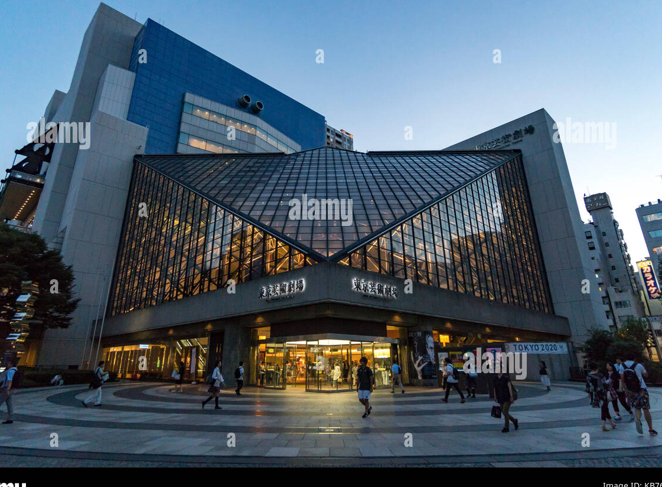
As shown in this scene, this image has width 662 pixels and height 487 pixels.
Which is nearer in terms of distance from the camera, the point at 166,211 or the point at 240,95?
the point at 166,211

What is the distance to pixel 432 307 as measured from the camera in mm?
27984

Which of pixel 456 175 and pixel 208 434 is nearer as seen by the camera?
pixel 208 434

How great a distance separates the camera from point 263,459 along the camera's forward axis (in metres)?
7.31

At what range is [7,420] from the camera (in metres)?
11.5

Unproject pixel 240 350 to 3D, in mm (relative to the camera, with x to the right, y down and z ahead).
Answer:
(-6998, 8249, 27269)

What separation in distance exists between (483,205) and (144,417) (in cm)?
3985

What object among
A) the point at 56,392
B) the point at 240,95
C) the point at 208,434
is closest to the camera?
the point at 208,434

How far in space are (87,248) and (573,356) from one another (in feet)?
196

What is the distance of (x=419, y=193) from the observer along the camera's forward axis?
3523cm

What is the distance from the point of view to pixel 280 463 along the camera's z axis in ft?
23.2

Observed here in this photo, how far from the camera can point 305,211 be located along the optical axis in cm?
2946

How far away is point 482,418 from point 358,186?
995 inches

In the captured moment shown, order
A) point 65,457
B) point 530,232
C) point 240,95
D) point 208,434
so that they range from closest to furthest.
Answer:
point 65,457 < point 208,434 < point 530,232 < point 240,95

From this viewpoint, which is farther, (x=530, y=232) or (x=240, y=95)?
(x=240, y=95)

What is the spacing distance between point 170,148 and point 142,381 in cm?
4051

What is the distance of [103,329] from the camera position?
42.0 m

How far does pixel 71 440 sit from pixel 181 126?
64432 millimetres

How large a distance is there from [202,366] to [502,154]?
5083 centimetres

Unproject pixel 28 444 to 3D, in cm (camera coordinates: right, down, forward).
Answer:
(-723, 481, 838)

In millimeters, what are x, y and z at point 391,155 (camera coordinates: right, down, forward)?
(8880, -12898, 52179)

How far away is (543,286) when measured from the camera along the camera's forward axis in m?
47.2
